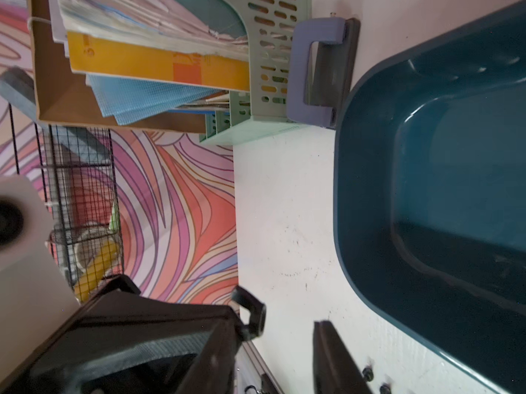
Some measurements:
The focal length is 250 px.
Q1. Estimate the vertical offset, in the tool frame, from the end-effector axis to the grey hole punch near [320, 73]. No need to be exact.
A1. Move 3 inches up.

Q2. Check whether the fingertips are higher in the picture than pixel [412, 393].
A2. Yes.

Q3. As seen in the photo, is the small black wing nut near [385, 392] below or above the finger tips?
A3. The small black wing nut near [385, 392] appears below the finger tips in the photo.

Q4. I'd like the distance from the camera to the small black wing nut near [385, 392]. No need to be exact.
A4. The depth is 10 inches.

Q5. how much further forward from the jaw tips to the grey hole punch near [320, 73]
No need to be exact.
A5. 11 inches ahead.

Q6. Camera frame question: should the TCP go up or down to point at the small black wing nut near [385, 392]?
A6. Direction: down.

